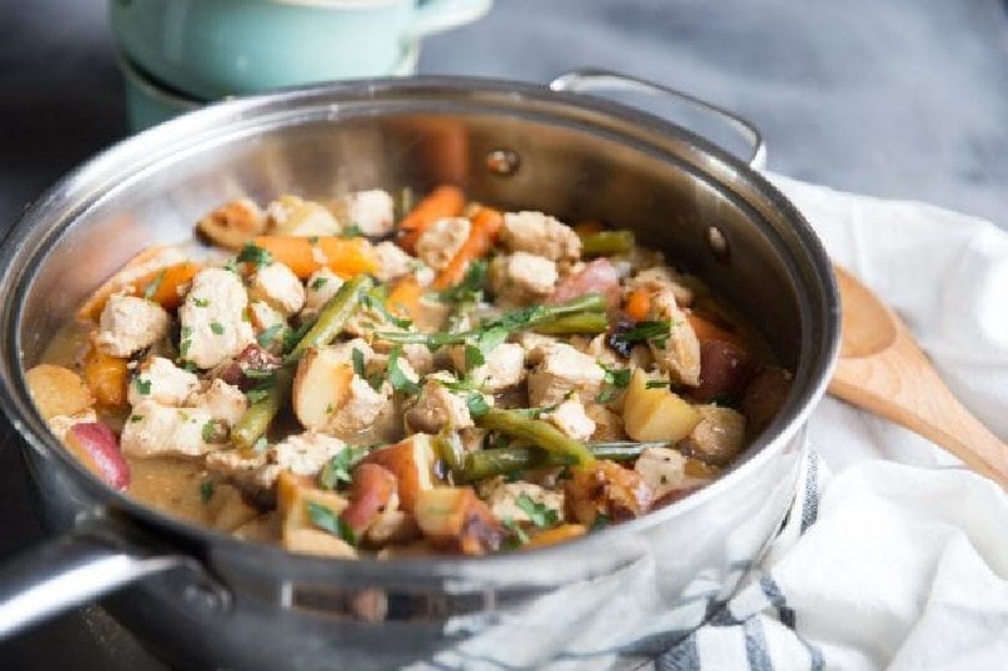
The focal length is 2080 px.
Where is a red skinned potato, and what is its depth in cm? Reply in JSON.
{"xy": [368, 496], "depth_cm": 63.5}
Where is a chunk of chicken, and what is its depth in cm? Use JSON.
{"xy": [276, 460], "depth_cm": 66.0}
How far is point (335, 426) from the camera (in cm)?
69.9
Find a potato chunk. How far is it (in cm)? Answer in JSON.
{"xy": [657, 412], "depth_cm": 69.7}
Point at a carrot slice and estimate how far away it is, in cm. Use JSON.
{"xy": [320, 254], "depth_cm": 77.8}
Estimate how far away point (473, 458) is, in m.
0.67
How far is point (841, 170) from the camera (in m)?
0.99
